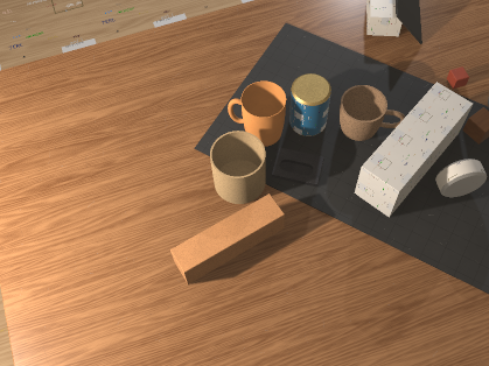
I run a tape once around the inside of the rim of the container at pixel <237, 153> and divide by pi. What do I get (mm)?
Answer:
92
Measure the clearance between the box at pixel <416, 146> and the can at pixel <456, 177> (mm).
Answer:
24
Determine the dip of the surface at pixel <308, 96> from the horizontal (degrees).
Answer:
2
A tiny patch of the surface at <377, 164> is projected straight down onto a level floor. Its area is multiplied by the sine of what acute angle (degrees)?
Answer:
90
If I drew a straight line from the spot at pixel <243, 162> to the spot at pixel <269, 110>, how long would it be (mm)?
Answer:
121
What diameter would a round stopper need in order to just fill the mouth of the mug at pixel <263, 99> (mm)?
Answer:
81
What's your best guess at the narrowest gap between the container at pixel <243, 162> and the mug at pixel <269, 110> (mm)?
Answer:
31
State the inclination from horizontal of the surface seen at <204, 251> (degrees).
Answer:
1
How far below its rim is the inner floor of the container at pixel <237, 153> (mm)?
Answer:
96
